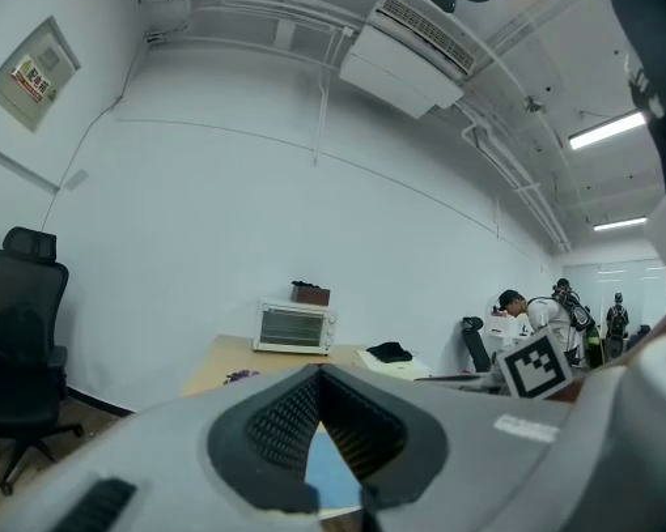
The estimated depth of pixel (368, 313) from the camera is 142.3 cm.
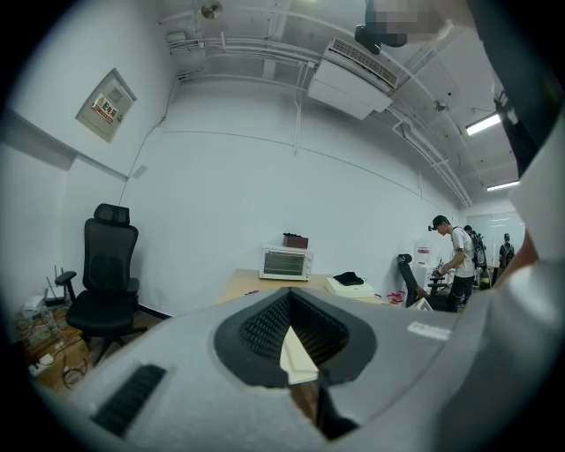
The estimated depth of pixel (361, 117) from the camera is 140.2 cm.
